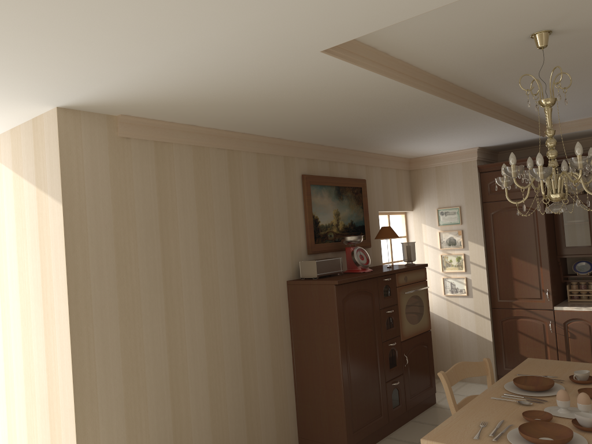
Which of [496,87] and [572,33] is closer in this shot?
[572,33]

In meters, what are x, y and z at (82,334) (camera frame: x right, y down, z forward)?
(-1.17, 0.62, 2.83)

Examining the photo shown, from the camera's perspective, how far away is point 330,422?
12.8 feet

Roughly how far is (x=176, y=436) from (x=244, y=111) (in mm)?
2093

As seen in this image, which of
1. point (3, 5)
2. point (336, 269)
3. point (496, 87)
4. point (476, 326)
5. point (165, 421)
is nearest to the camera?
point (3, 5)

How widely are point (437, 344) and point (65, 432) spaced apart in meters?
4.09

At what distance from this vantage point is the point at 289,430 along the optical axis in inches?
159

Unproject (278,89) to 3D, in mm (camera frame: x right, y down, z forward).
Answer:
(-93, -723, 2795)

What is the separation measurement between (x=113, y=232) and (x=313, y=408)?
2.08 m

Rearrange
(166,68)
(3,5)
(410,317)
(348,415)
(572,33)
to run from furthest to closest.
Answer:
1. (410,317)
2. (348,415)
3. (572,33)
4. (166,68)
5. (3,5)

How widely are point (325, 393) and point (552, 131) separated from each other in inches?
97.2

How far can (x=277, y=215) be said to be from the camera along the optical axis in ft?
13.5

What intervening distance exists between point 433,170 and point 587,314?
82.1 inches

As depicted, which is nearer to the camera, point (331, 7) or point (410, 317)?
point (331, 7)

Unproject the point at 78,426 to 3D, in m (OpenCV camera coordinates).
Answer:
(-1.18, 1.10, 2.77)

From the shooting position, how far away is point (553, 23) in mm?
2422

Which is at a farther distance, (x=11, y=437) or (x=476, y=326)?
(x=476, y=326)

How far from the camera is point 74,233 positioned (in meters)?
2.83

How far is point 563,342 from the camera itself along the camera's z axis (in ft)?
16.2

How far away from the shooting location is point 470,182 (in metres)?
5.46

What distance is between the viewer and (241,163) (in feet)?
12.7

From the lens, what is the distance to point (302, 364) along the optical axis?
405 cm

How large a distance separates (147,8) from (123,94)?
3.32ft
